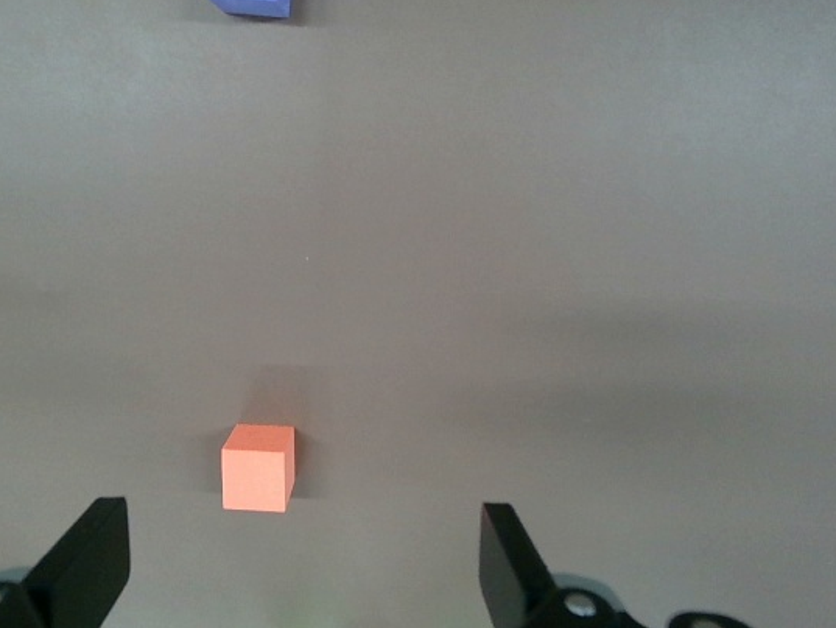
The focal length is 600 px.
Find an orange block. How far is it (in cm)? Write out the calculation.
Location: (259, 468)
Endpoints: (255, 512), (259, 425)
Size in pixels = sqrt((259 - 255)^2 + (512 - 425)^2) = 87 px
Physical size ≈ 8.4 cm
Depth = focal length * physical size / size in pixels = 600 * 8.4 / 87 = 57.9 cm
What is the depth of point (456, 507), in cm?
63.3
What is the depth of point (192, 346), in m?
0.609
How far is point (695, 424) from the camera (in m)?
0.599
